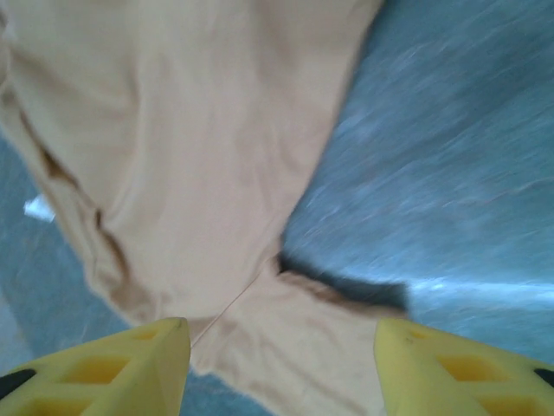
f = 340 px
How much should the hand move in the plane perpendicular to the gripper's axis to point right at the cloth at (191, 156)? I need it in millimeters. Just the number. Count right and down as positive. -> [-61, -2]
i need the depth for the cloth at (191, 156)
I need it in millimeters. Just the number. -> 229
